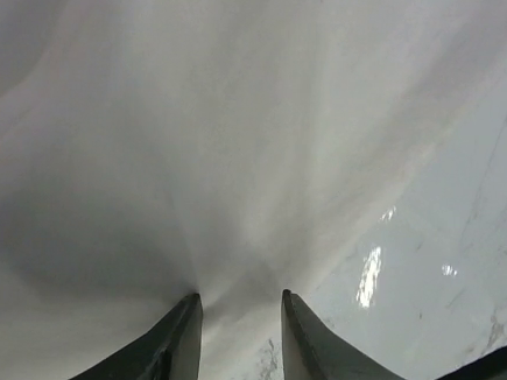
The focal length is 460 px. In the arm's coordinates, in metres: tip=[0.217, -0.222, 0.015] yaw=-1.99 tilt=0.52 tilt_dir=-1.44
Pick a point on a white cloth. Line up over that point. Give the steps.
White cloth: pixel (100, 142)
Spot straight below the gripper: (227, 290)
Error right in the picture ≈ -0.032 m
Error up in the picture ≈ 0.060 m
Picture right, in the arm's axes = (cos(yaw), sin(yaw)) = (cos(-1.99), sin(-1.99)) = (-0.407, -0.913)
Picture up, in the arm's axes = (-sin(yaw), cos(yaw)) = (0.913, -0.407)
Move = error right × picture right + error up × picture up = -0.032 × (-0.407, -0.913) + 0.060 × (0.913, -0.407) = (0.068, 0.005) m
Target = tip + move = (0.217, -0.222) + (0.068, 0.005) = (0.285, -0.217) m
Length of the move = √(0.068² + 0.005²) = 0.068 m
Already lined up (within 0.02 m)? 0.068 ≥ 0.02, so no
